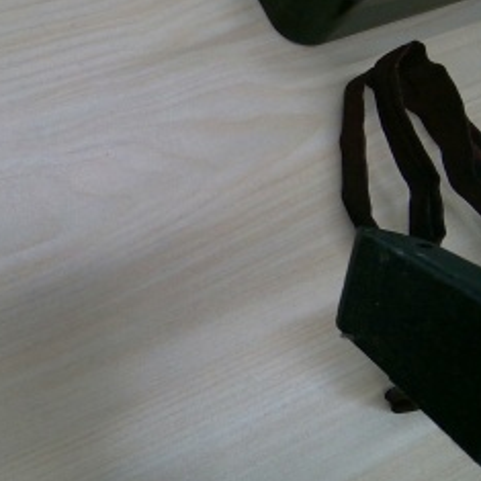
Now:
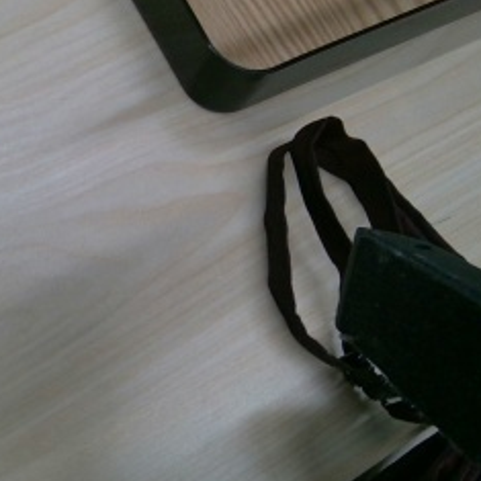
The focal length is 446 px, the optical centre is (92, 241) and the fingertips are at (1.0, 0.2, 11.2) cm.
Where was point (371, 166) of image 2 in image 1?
[449, 97]
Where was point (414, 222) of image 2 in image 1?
out of view
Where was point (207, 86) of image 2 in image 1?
[294, 21]
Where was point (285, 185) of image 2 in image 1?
[365, 109]
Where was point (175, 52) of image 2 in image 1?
out of view
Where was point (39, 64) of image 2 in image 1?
out of view
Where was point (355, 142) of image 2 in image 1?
[434, 67]
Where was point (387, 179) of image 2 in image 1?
[464, 112]
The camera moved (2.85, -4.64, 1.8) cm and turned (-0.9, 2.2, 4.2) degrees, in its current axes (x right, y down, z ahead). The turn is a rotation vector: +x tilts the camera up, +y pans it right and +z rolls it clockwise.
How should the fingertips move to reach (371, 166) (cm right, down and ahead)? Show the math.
Match in image 1: (449, 97)
Lens distortion: small
Corrected for the turn = (449, 97) rotated by (0.9, -2.2, -4.2) degrees = (412, 69)
Disparity in y = 69 - 166 = -97 px
Pixels from centre = 69 - 241 = -172 px
Depth = (focal length · move down - pixels from centre · move ahead) / disparity = (446 · (-4.64) - (-172) · 1.8) / (-97) = (-2069.44 - (-309.6)) / (-97) = -1759.84 / (-97) = 18.1 cm
Right of the camera = (x - centre x) · depth / focal length = (371 - 92) · 18.1 / 446 = 11.3 cm
Down from the camera = (y - centre y) · depth / focal length = (166 - 241) · 18.1 / 446 = -3.0 cm
From the fingertips = (right, down, depth) - fingertips = (11.3, -3.0, 18.1) - (1.0, 0.2, 11.2) = (10.3, -3.2, 6.9) cm
Is that point where the fingertips would close? no
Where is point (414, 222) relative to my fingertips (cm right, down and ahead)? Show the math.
Match in image 1: out of view, so can't triangulate
Depth ≈ 17.9 cm
Right of the camera ≈ 13.1 cm
Down from the camera ≈ -0.8 cm
From the fingertips = (right, down, depth) - fingertips = (13.1, -0.8, 17.9) - (1.0, 0.2, 11.2) = (12.1, -1.0, 6.7) cm
Is that point where the fingertips would close? no
